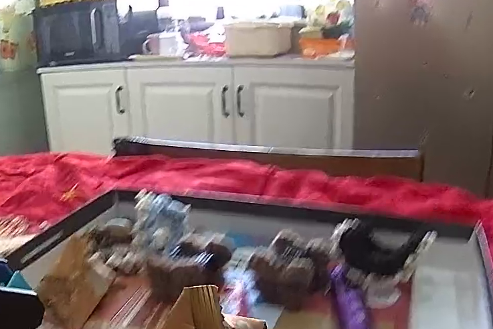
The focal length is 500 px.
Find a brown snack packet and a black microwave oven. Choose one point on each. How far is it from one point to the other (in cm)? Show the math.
Brown snack packet: pixel (76, 283), depth ≈ 31.1 cm
Black microwave oven: pixel (76, 32), depth ≈ 192.0 cm
Gap in the image plane ≈ 96.0 cm
Depth gap = 192.0 − 31.1 = 160.9 cm
Straight-line distance = √(gap in the image plane² + depth gap²) = √(96.0² + 160.9²) = 187.4 cm
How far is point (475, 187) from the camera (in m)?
1.181
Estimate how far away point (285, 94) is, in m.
1.672
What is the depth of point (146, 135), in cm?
196.2
